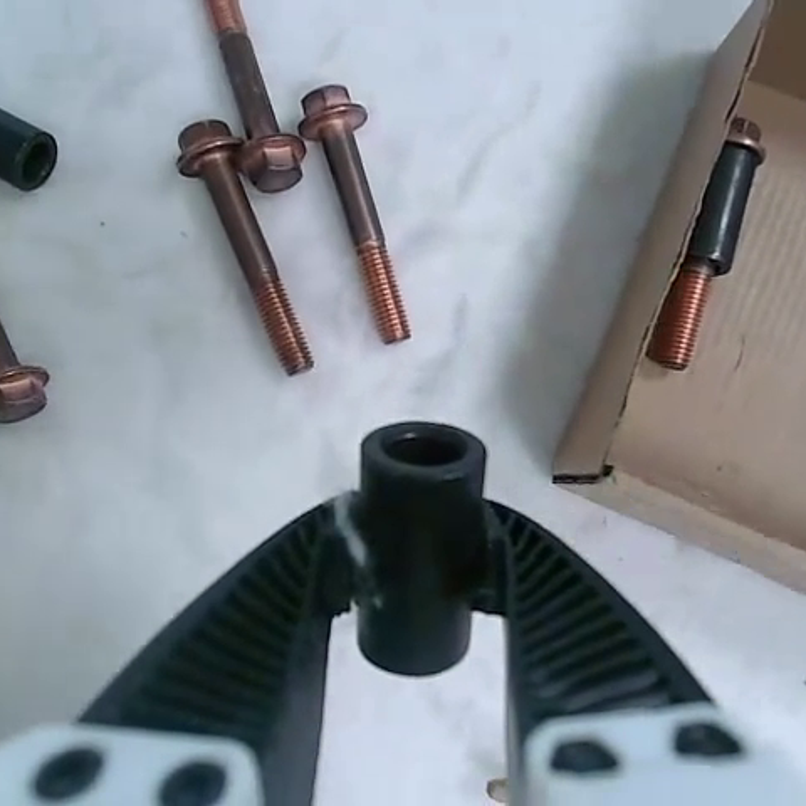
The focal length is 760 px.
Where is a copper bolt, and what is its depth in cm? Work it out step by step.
Position in the image: (209, 143)
Opposite edges: (199, 123), (274, 348)
Size in pixels = √((274 - 199)² + (348 - 123)²) = 237 px
Physical size ≈ 6.5 cm
Depth = focal length × physical size / size in pixels = 760 × 6.5 / 237 = 20.8 cm
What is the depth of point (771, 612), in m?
0.224
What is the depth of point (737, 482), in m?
0.227
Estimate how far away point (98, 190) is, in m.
0.223
